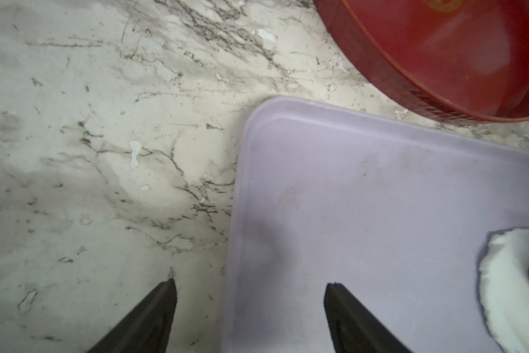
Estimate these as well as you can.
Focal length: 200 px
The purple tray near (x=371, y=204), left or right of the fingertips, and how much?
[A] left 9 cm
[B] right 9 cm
B
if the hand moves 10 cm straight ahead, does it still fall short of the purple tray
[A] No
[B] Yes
A
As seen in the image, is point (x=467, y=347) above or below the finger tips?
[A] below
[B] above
A
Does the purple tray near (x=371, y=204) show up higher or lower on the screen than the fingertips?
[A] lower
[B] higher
B
